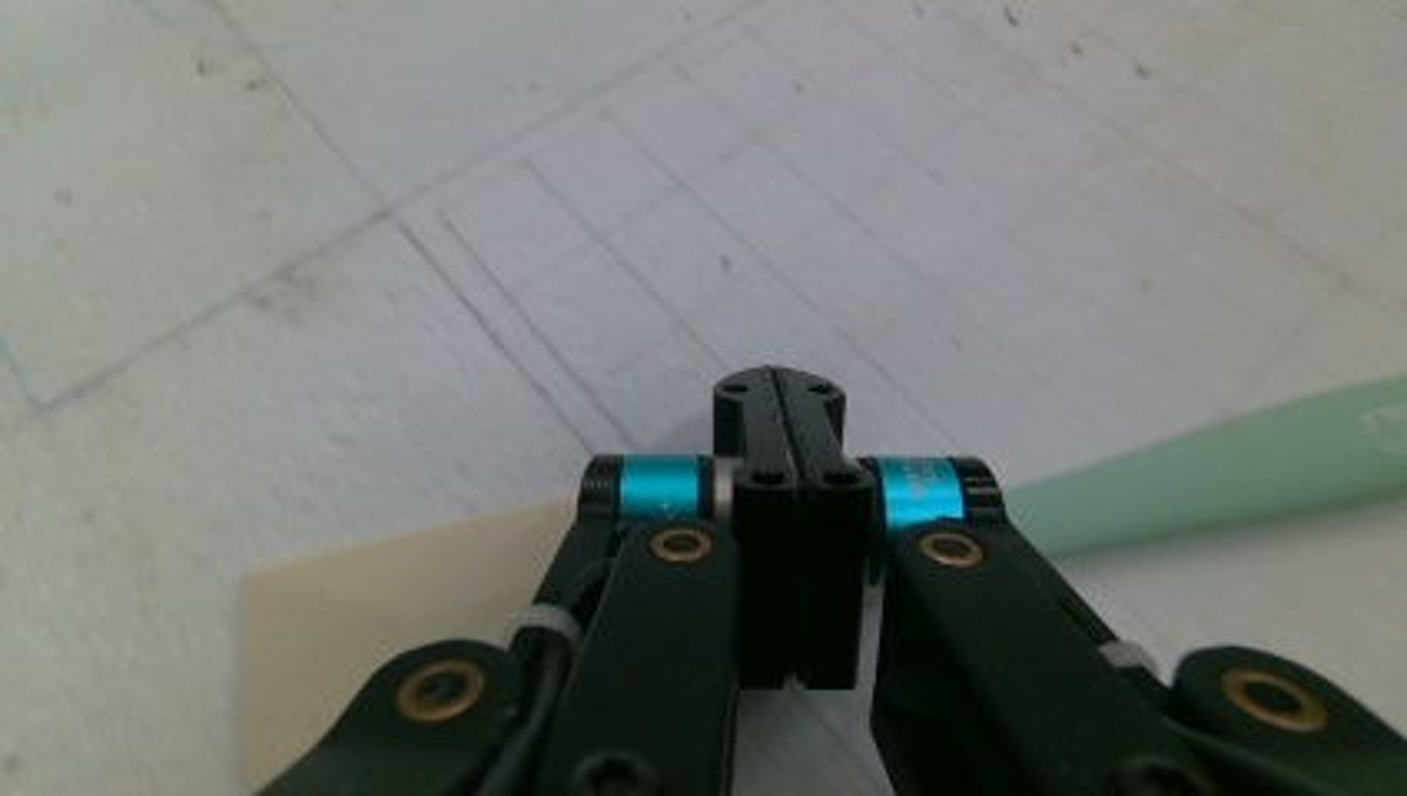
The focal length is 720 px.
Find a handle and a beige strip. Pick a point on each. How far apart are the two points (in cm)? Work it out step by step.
Handle: at (1226, 475), depth ≈ 11.5 cm
Beige strip: at (399, 582), depth ≈ 10.6 cm
Gap across the image ≈ 12.9 cm
Depth gap = 11.5 - 10.6 = 0.9 cm
Total distance = √(gap across the image² + depth gap²) = √(12.9² + 0.9²) = 12.9 cm
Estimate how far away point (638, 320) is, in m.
0.126
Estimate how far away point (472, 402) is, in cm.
11.9
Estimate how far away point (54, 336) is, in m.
0.122
